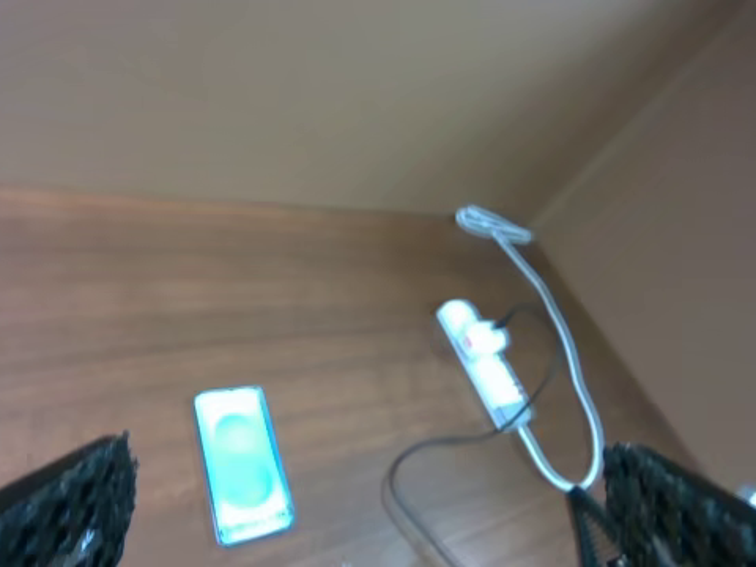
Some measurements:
### need width of the phone located at x=244, y=471
Tell me briefly.
Measured across, the phone located at x=244, y=471 comes to 2.8 in.

### How long would the phone located at x=244, y=471 be if I held it up to a ruler? Tell me briefly.
In real life, the phone located at x=244, y=471 is about 5.6 in long.

### depth from camera for the phone located at x=244, y=471
Tell me briefly.
The z-distance from the camera to the phone located at x=244, y=471 is 19.1 in.

